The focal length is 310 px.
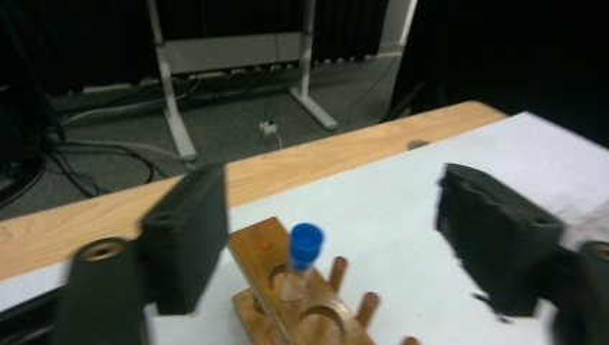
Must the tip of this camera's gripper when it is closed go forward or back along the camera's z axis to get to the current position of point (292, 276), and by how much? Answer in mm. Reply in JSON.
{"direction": "forward", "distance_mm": 42}

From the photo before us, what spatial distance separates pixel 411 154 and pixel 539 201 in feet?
0.517

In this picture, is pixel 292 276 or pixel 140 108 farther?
pixel 140 108

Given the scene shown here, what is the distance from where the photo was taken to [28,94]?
1.163 metres

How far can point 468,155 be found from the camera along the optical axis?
1.426ft

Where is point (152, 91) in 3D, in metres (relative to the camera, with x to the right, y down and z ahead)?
(-0.883, -0.476, 1.821)

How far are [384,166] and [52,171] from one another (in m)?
1.418

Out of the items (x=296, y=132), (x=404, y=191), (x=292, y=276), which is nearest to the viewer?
(x=292, y=276)

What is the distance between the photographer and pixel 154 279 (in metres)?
0.067

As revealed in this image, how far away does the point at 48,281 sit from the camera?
0.809 feet

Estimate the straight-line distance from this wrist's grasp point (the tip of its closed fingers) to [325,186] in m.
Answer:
0.248

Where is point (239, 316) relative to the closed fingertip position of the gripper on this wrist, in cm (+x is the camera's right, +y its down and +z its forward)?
(-6.0, 10.4, 12.4)

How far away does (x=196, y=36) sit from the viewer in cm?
171.5

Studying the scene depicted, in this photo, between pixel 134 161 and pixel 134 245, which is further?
pixel 134 161

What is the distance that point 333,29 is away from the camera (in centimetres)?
219.9

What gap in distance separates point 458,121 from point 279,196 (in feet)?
1.288

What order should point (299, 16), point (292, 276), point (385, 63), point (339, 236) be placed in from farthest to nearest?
point (385, 63)
point (299, 16)
point (339, 236)
point (292, 276)

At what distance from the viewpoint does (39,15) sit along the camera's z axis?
146.6 centimetres

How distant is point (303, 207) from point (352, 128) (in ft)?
4.529

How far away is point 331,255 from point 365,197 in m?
0.092

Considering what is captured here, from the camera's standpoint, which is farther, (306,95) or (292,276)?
(306,95)

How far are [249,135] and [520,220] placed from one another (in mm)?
1528

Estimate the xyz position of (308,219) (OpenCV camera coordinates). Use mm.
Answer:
(5, 48, 318)

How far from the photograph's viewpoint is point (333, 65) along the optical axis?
2.394 m

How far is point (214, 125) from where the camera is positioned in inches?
62.91

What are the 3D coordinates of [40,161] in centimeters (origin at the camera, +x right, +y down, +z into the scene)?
(-106.8, -4.3, 125.6)

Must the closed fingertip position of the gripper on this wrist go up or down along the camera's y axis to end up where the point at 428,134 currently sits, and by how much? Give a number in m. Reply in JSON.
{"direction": "up", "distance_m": 0.069}
